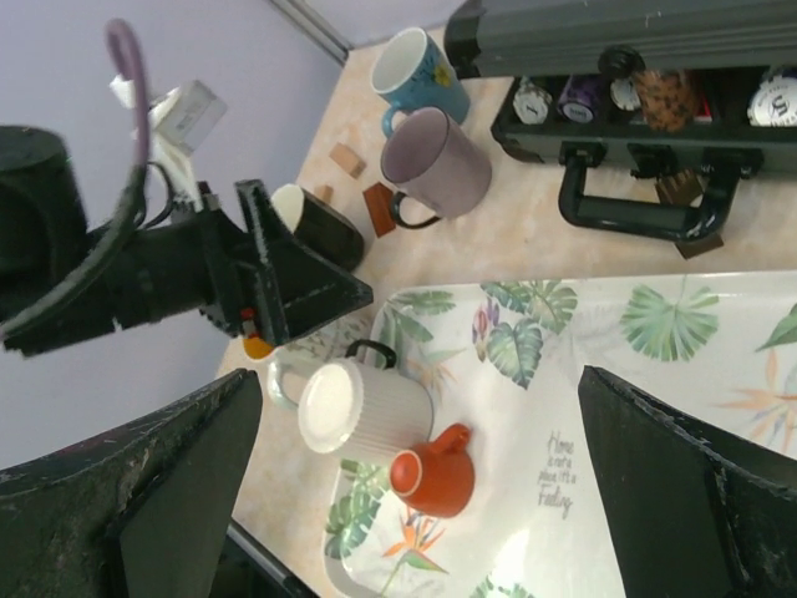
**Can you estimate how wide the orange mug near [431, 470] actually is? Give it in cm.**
6.9 cm.

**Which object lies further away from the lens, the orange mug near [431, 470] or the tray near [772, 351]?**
The orange mug.

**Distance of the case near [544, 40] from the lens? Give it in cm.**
38.6 cm.

